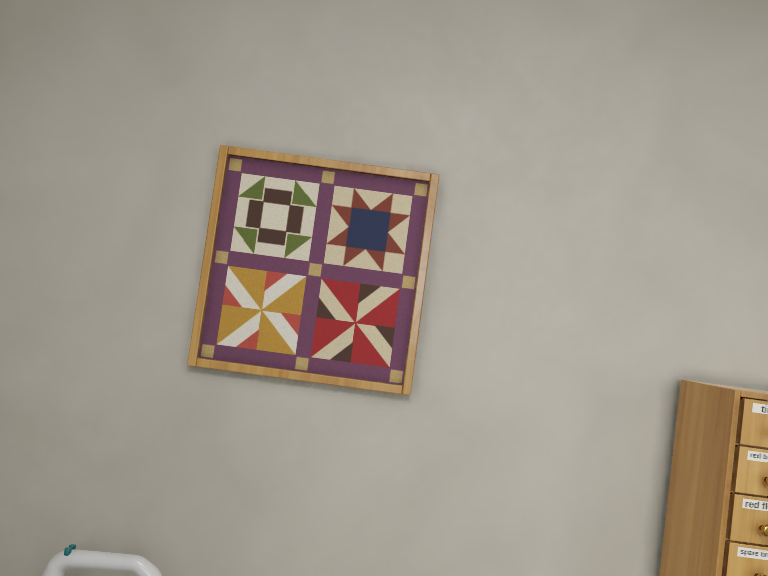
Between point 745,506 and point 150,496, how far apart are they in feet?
3.966

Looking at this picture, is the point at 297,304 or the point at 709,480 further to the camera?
the point at 297,304

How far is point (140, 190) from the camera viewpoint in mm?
1462

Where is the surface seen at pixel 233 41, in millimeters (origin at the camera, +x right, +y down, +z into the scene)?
(-346, -567, 1481)

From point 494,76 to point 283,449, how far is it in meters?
0.973

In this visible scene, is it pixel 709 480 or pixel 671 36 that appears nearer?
pixel 709 480

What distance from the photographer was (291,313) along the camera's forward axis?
144.1cm

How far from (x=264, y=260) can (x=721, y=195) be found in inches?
41.32

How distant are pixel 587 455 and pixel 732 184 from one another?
2.297ft

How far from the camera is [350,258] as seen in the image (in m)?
1.448

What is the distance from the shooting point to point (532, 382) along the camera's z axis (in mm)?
1444

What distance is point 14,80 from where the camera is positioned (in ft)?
4.836

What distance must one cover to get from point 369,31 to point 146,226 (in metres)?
0.678

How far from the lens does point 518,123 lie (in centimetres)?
147.5

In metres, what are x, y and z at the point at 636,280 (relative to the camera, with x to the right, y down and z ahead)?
(0.572, -0.017, 1.457)

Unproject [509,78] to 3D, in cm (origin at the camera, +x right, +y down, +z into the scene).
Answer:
(28.9, -48.2, 148.0)

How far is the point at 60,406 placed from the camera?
143.6 centimetres

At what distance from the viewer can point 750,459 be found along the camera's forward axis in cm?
118.9

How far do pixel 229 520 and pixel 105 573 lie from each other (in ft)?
0.966

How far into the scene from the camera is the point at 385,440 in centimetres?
143.6

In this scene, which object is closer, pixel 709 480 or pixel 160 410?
pixel 709 480
